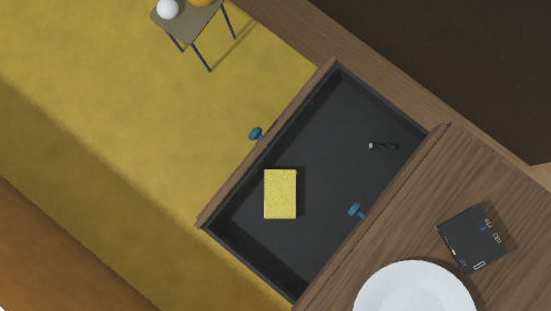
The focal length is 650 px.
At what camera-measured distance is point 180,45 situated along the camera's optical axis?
1544mm

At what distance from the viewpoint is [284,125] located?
1.180 metres

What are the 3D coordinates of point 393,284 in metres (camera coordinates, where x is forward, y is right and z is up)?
(1.015, 0.182, -0.201)

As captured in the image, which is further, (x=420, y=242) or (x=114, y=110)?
(x=114, y=110)

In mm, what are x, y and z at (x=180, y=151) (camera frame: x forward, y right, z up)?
(1572, -231, 11)

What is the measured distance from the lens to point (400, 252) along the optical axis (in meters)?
1.027

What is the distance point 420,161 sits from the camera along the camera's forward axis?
1.047 m

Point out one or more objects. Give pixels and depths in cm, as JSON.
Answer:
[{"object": "sponge", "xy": [279, 194], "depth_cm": 120.9}, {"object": "ball", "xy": [167, 8], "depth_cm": 125.0}, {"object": "box", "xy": [471, 239], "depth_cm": 99.7}]

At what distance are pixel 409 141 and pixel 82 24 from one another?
2.888ft

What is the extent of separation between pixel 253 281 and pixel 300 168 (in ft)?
1.356

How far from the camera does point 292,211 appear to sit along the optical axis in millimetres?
1206

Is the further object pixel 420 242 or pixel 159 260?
pixel 159 260

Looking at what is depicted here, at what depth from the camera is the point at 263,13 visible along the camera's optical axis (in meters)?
2.421

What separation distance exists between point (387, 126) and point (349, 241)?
0.966 feet

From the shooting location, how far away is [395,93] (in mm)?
2373

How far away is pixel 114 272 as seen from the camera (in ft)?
5.106

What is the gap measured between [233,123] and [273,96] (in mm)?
117
